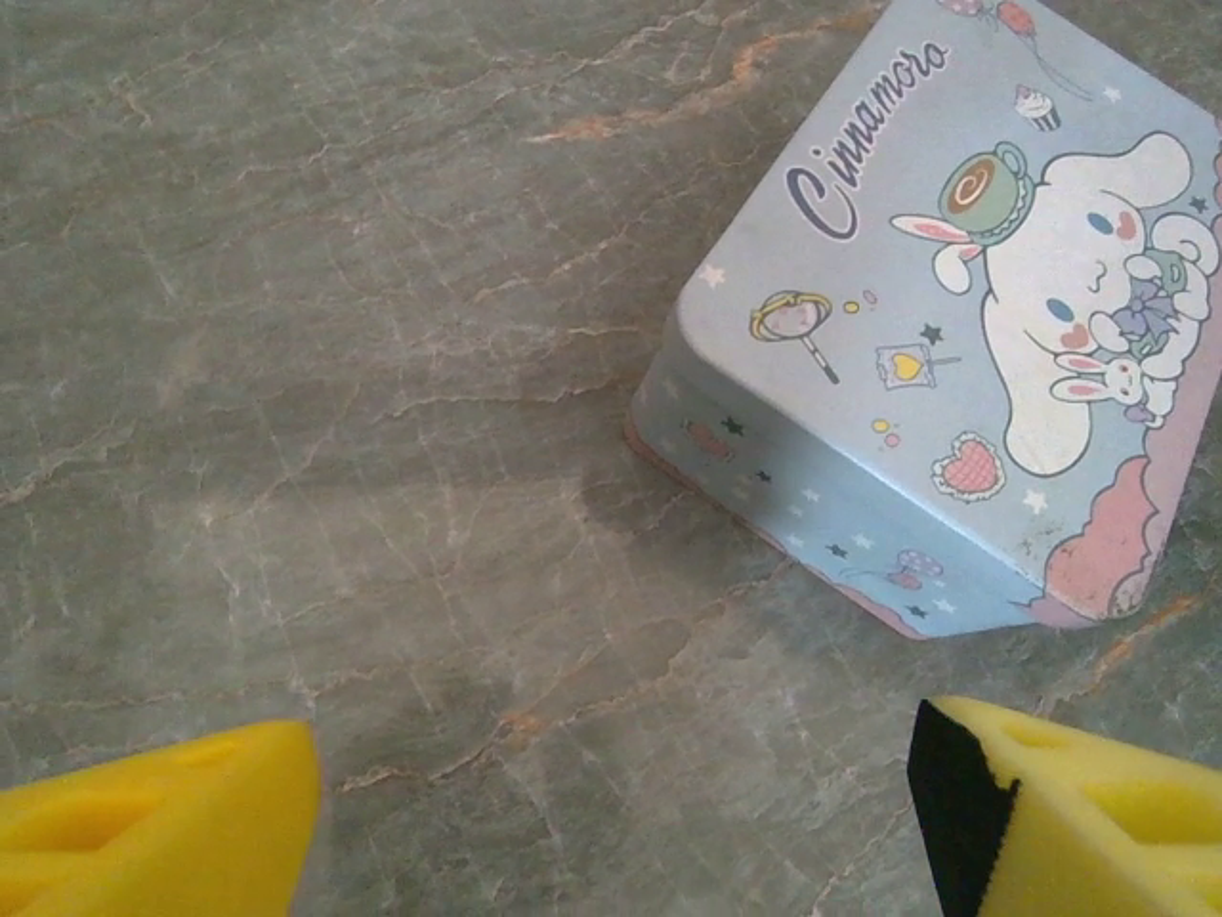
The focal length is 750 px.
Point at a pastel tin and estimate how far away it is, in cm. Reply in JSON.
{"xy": [936, 367], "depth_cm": 18.1}
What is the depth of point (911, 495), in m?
0.170
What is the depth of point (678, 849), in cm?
20.7
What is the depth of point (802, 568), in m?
0.239
